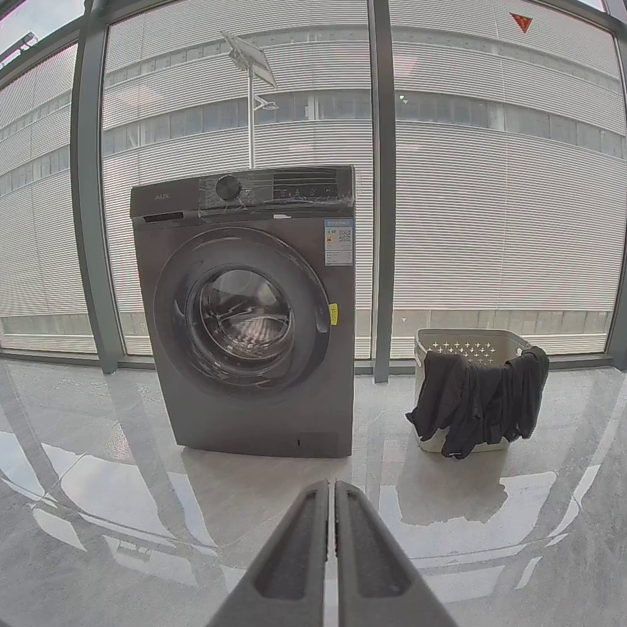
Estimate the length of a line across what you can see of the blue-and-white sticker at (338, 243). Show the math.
Physical size ≈ 10.7 cm
Edge pixels: (338, 219), (339, 265)
Size in the image = √((339 − 338)² + (265 − 219)²) = 46 px
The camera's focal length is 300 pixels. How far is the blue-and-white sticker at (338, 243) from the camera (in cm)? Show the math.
Distance = focal length × physical size / size in the image = 300 × 10.7 / 46 = 69.8 cm
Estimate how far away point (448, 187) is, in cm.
120.3
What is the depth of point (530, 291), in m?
1.33
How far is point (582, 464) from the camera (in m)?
0.72
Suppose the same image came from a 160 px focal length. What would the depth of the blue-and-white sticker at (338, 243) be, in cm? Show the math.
Distance = focal length × physical size / size in the image = 160 × 10.7 / 46 = 37.2 cm
